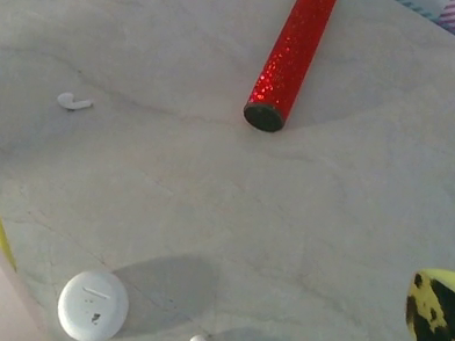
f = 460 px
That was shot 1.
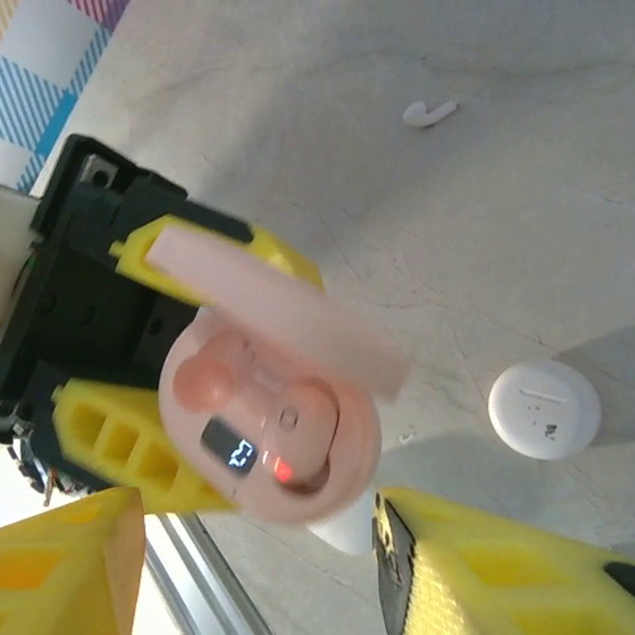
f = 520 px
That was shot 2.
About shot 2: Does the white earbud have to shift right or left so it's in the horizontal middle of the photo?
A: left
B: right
A
